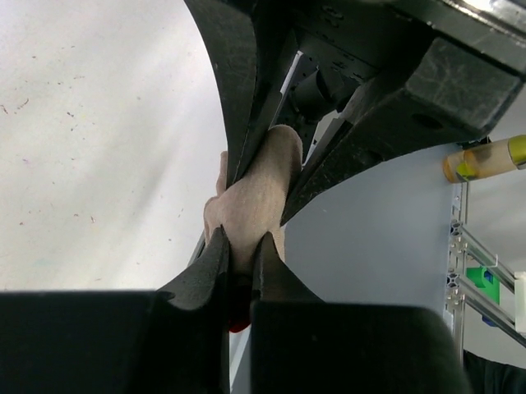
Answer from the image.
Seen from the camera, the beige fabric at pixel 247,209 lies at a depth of 134 millimeters.
